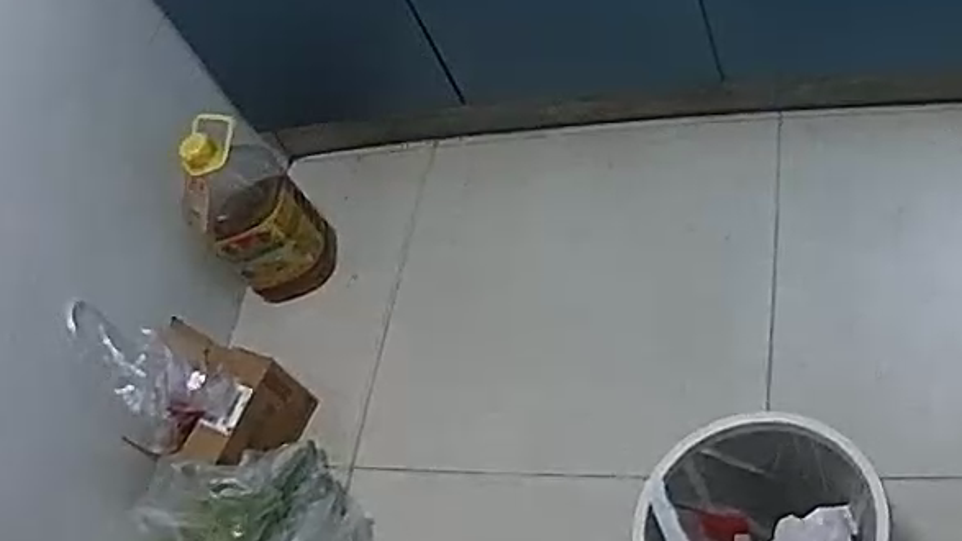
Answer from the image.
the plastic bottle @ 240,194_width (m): 0.16
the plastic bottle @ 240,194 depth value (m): 1.44
